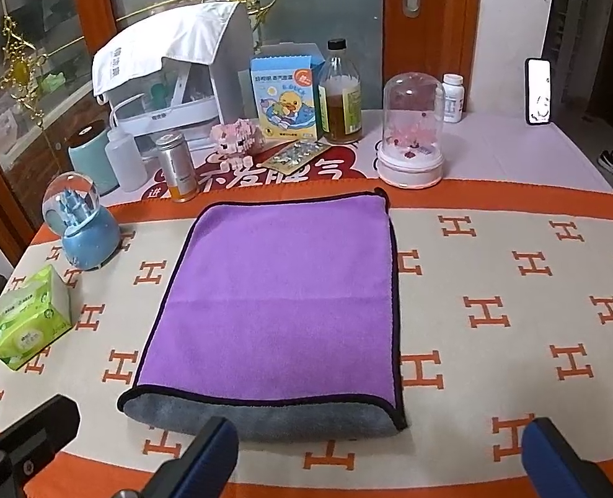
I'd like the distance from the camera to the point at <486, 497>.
9.7 in

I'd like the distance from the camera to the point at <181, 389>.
14.6 in

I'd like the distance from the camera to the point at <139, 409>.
13.3 in

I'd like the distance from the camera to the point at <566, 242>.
17.7 in

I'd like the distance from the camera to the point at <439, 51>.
28.0 in

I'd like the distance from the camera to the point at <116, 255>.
22.2 in

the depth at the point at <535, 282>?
16.0 in

